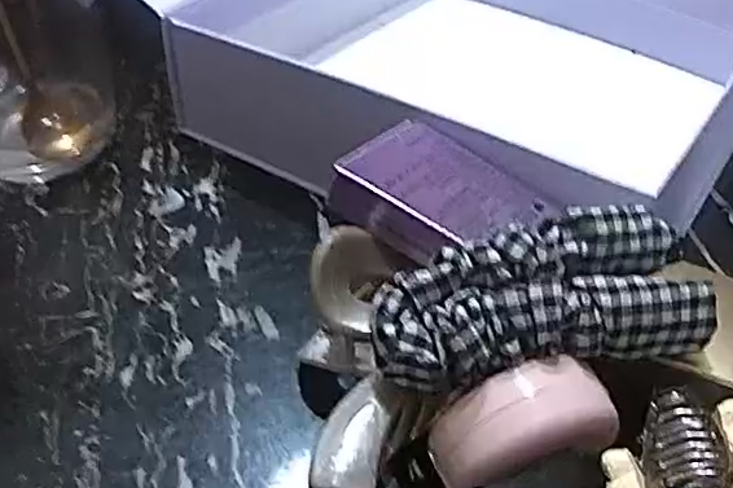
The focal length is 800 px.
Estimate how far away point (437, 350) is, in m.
0.192
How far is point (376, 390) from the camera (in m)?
0.208
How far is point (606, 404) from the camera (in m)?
0.193
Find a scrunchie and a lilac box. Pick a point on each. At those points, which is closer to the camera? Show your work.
Scrunchie: at (558, 288), depth ≈ 19.3 cm
Lilac box: at (328, 7), depth ≈ 41.7 cm
Comparison: 19.3 < 41.7
Closer to the camera: scrunchie
